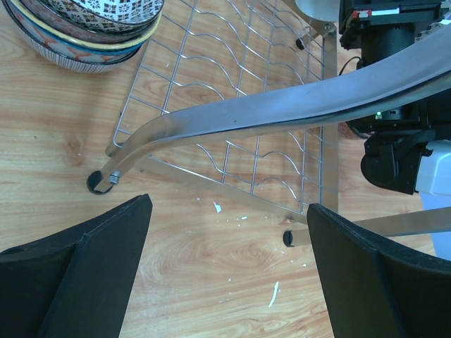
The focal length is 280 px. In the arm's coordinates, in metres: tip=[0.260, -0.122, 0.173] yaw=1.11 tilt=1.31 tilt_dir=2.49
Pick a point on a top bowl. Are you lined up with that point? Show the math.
Top bowl: at (138, 13)
Spot straight below the gripper: (137, 237)
Gap right in the image ≈ -0.055 m
Gap up in the image ≈ 0.172 m
Image right, in the arm's axes = (cos(yaw), sin(yaw)) = (cos(1.11), sin(1.11)) = (0.445, 0.896)
Image up, in the arm's axes = (-sin(yaw), cos(yaw)) = (-0.896, 0.445)
Move = gap right × image right + gap up × image up = -0.055 × (0.445, 0.896) + 0.172 × (-0.896, 0.445) = (-0.179, 0.027) m
New position = tip + move = (0.260, -0.122) + (-0.179, 0.027) = (0.081, -0.095) m
Distance to move = √((-0.179)² + 0.027²) = 0.181 m
Lined up (within 0.02 m)? 0.181 ≥ 0.02, so no
